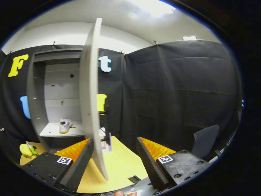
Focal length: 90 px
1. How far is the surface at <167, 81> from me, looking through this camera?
77.8 cm
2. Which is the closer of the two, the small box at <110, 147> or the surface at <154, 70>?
The small box at <110, 147>
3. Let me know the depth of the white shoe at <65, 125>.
45.2 cm
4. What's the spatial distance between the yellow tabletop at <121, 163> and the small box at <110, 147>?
21.1 cm
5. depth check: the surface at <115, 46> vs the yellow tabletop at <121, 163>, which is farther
The surface at <115, 46>
